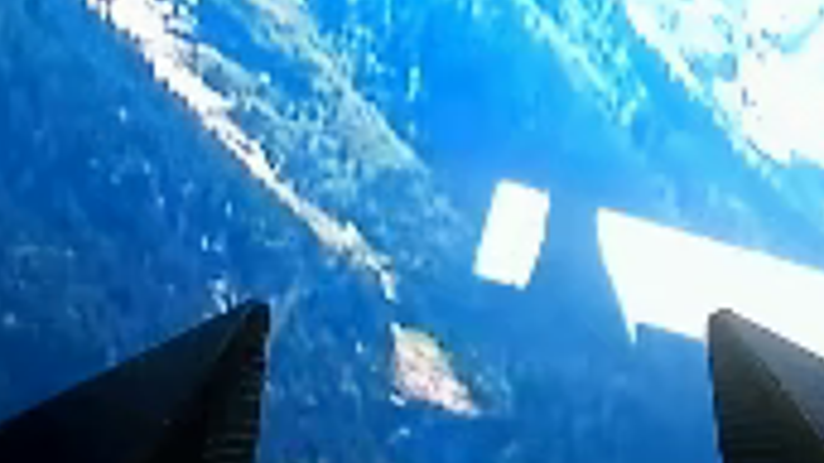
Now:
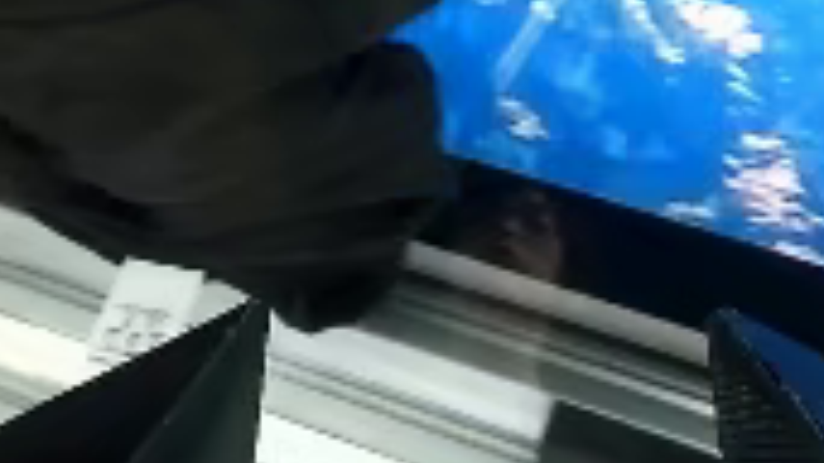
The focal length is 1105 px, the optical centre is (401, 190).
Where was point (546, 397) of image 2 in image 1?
out of view
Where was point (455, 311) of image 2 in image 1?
out of view
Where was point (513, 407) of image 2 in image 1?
out of view
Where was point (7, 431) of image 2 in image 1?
on the gripper
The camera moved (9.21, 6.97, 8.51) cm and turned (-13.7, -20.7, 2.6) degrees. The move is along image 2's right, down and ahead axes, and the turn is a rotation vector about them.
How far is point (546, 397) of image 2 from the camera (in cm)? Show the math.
Same point in image 1: out of view, so can't triangulate
Depth by eye ≈ 42.8 cm
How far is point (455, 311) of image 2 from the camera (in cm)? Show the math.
Same point in image 1: out of view, so can't triangulate
Depth by eye ≈ 42.0 cm
